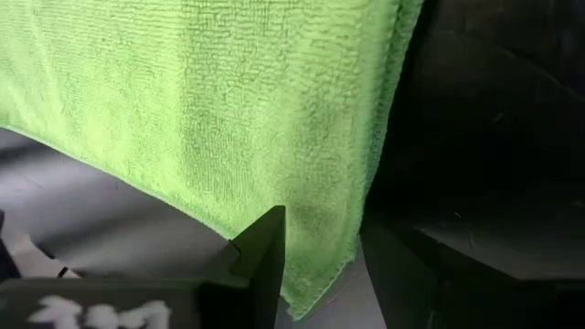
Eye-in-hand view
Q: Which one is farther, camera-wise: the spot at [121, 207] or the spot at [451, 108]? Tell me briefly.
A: I think the spot at [121, 207].
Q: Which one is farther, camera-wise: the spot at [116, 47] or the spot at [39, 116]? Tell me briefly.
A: I think the spot at [39, 116].
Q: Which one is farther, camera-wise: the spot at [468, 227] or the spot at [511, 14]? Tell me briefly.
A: I think the spot at [468, 227].
